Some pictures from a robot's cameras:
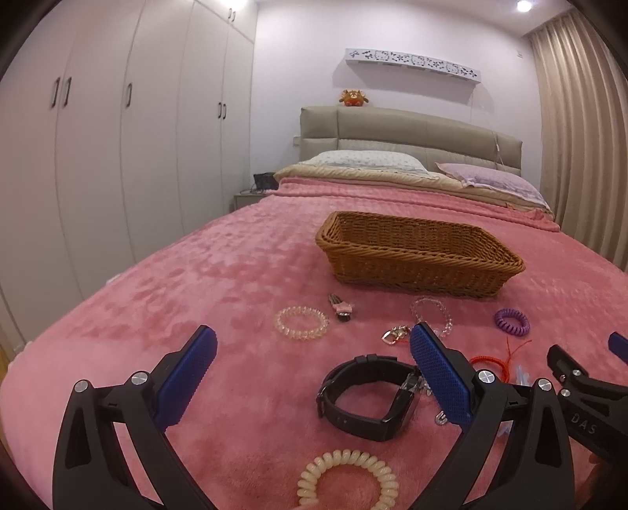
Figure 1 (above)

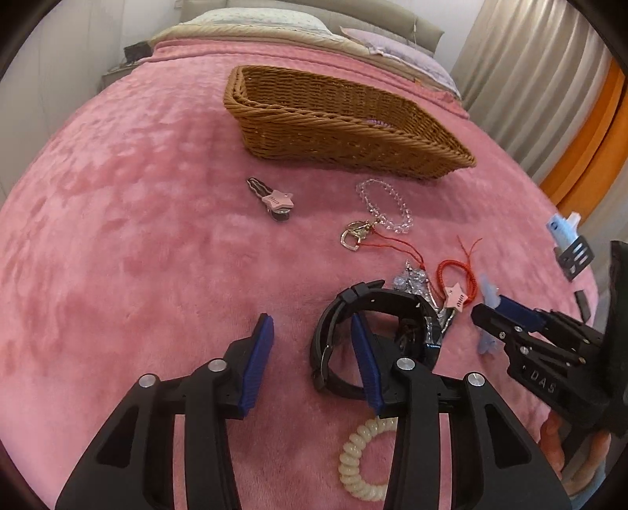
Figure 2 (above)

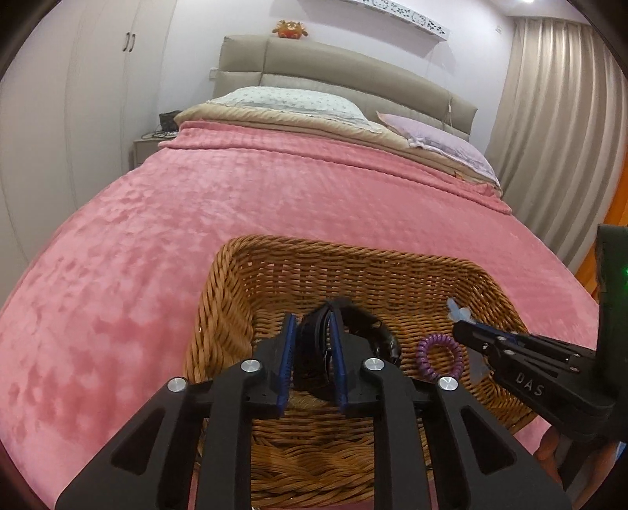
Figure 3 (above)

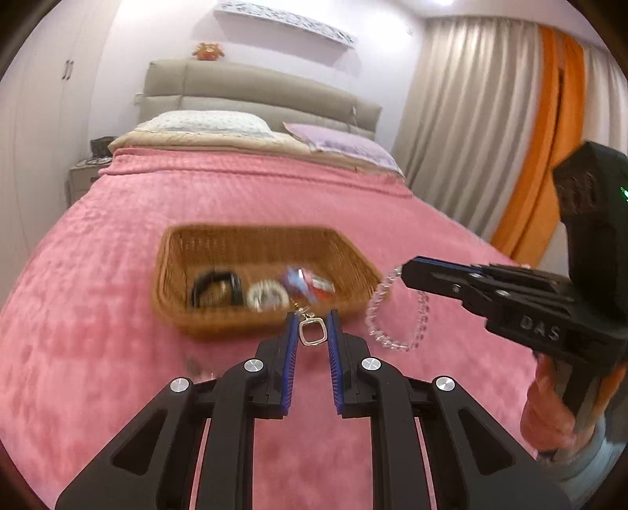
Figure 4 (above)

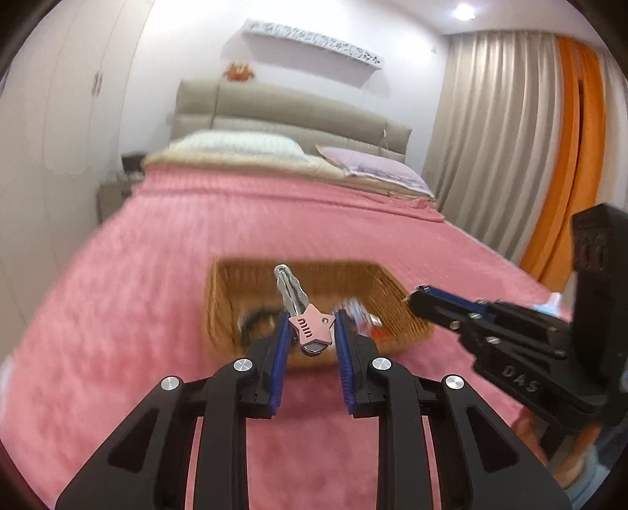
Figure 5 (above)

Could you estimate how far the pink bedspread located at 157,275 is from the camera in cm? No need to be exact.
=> 35 cm
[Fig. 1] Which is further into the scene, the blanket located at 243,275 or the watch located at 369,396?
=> the blanket
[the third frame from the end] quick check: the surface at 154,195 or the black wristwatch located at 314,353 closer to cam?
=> the black wristwatch located at 314,353
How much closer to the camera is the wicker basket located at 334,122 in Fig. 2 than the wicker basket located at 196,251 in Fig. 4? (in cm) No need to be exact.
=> 16 cm
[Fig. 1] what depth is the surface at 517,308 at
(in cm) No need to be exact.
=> 24 cm
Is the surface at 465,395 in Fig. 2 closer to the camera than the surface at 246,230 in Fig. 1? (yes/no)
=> yes
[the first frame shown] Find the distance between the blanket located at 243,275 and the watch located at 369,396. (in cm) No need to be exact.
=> 23 cm
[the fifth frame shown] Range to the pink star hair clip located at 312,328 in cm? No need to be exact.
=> 12 cm
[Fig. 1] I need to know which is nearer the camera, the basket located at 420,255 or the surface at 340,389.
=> the surface at 340,389
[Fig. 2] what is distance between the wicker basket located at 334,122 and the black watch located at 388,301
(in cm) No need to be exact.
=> 13 cm
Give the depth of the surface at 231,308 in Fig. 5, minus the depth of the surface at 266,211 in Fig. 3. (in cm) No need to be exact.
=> -5 cm
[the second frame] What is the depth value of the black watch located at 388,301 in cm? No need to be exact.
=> 13 cm
